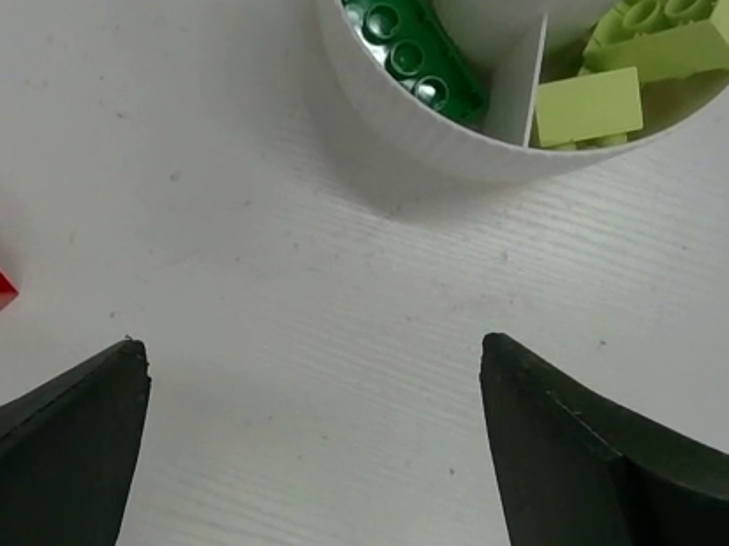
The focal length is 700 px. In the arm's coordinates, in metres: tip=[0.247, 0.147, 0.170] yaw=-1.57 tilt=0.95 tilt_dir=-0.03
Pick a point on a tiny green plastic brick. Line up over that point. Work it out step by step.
Tiny green plastic brick: at (692, 18)
Going straight down, the gripper lands at: (312, 335)
Error right in the image: about 0.116 m
Error up in the image: about 0.096 m
Image right, in the arm's axes = (cos(yaw), sin(yaw)) = (cos(-1.57), sin(-1.57)) = (0.001, -1.000)
Image up, in the arm's axes = (-sin(yaw), cos(yaw)) = (1.000, 0.001)
Move = error right * image right + error up * image up = 0.116 * (0.001, -1.000) + 0.096 * (1.000, 0.001) = (0.096, -0.116) m
Target = tip + move = (0.247, 0.147) + (0.096, -0.116) = (0.343, 0.031) m
Distance to move = sqrt(0.096^2 + (-0.116)^2) = 0.151 m
Lined up to begin with (within 0.02 m)? 0.151 >= 0.02, so no
